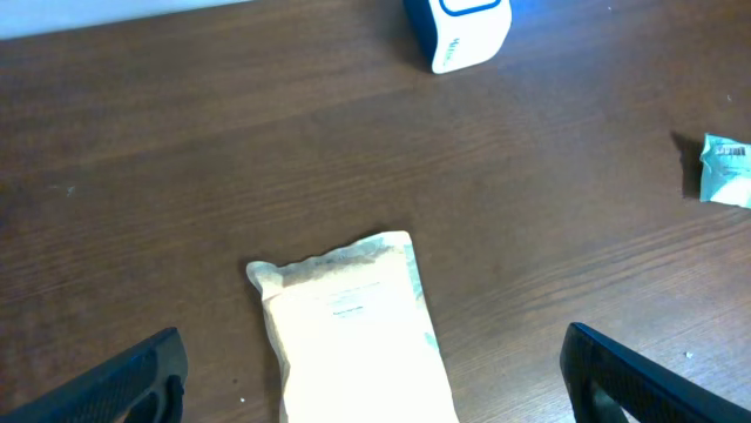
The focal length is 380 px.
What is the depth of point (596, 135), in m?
0.445
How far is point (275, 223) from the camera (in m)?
0.360
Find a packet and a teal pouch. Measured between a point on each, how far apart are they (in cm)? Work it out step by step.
Packet: pixel (347, 319), depth ≈ 32.6 cm
Teal pouch: pixel (725, 159), depth ≈ 42.6 cm
Difference across the image ≈ 44.5 cm
Depth difference = 42.6 - 32.6 = 10.0 cm
Straight-line distance = √(difference across the image² + depth difference²) = √(44.5² + 10.0²) = 45.6 cm
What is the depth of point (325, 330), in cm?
32.0
